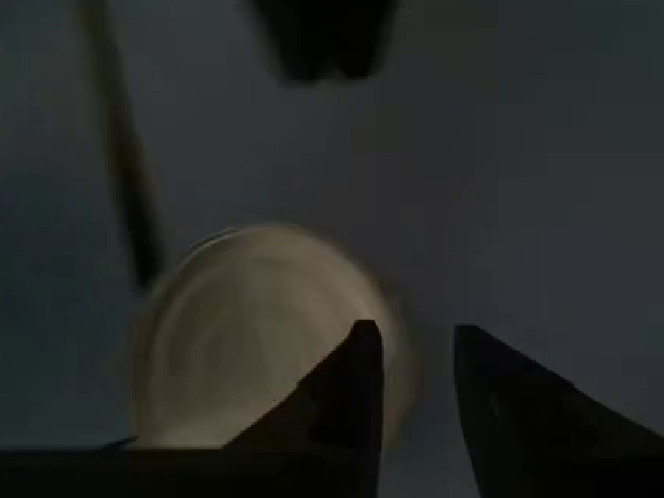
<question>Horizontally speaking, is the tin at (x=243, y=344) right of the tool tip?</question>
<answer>No.</answer>
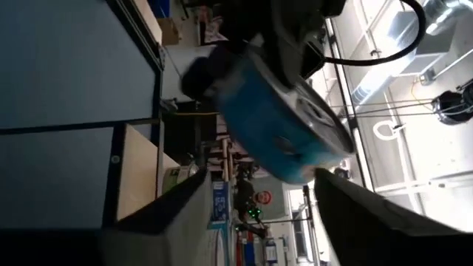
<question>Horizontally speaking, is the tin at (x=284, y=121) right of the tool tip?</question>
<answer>Yes.</answer>
